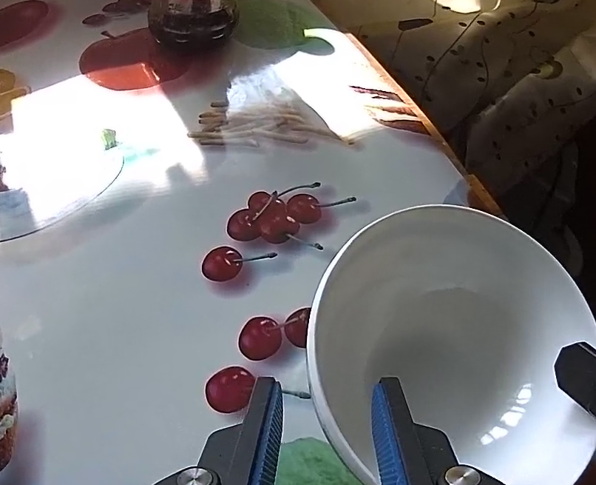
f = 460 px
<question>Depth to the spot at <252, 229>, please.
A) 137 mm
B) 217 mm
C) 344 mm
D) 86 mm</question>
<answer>B)</answer>
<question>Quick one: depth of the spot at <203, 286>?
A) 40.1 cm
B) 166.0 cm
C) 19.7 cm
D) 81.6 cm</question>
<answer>C)</answer>
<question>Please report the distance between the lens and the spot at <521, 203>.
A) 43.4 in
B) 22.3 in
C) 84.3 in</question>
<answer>B)</answer>
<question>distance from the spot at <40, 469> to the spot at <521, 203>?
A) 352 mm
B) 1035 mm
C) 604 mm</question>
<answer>C)</answer>
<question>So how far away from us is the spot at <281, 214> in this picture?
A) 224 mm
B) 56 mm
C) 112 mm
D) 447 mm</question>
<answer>A)</answer>
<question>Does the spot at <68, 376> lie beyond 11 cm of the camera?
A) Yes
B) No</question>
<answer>A)</answer>
